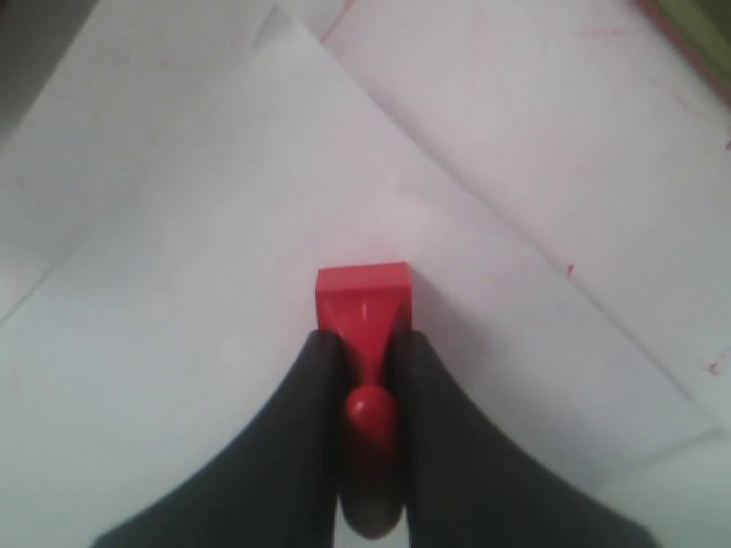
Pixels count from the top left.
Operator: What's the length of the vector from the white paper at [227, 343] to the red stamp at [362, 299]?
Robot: 0.045 meters
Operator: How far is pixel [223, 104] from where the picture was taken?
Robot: 0.122 meters
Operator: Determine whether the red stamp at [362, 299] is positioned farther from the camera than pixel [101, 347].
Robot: nope
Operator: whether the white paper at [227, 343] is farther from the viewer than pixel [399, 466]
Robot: yep
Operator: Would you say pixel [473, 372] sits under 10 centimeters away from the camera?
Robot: nope
